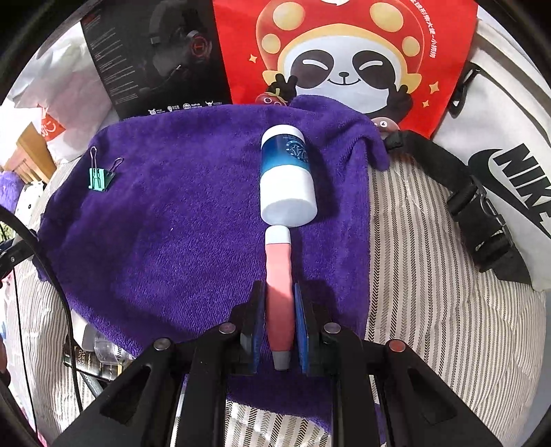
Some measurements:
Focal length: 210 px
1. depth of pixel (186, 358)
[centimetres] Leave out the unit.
6.4
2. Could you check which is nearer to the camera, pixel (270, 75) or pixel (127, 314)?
pixel (127, 314)
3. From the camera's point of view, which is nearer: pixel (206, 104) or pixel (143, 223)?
pixel (143, 223)
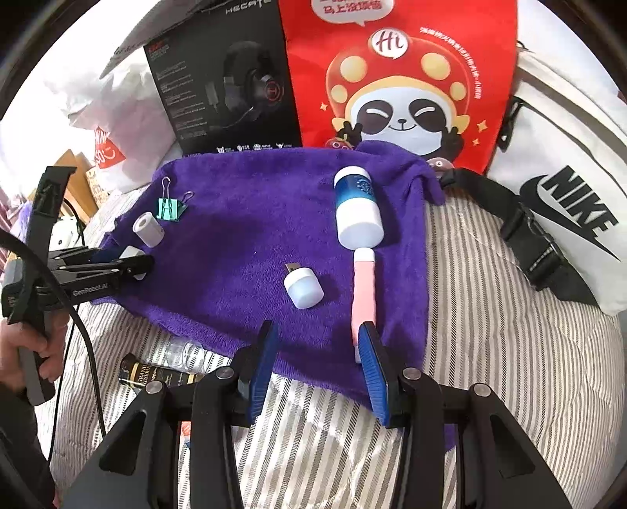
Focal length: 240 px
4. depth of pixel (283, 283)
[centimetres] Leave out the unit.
19.0
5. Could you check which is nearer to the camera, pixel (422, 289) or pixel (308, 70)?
pixel (422, 289)
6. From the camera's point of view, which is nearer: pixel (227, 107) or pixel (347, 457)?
pixel (347, 457)
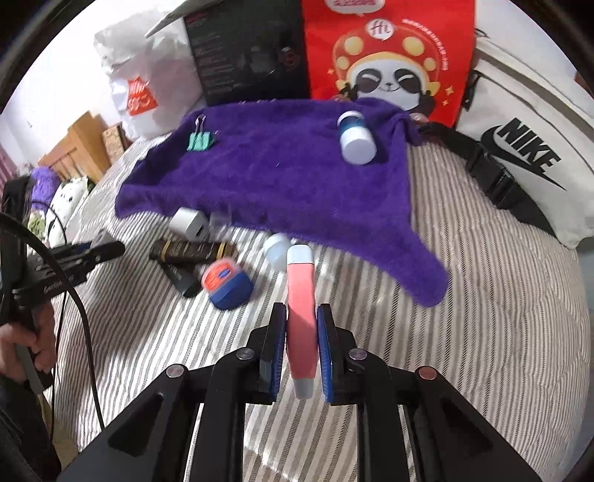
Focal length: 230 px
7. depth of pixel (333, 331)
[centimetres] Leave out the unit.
9.0
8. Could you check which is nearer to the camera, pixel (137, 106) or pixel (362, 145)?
pixel (362, 145)
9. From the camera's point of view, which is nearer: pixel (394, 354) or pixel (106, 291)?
pixel (394, 354)
